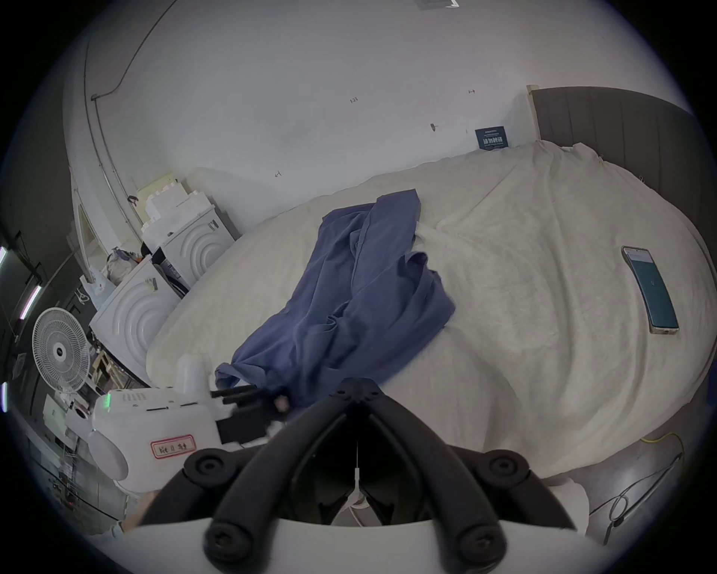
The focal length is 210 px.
In the real scene, point [462, 443] and point [506, 197] are separated by 48.1cm, point to point.
In the depth comparison of point [266, 193] and point [506, 197], the closer one is point [506, 197].
The camera is separated from point [266, 190] by 129.4cm.
Measured from the camera, point [305, 128] is 97.8cm away.
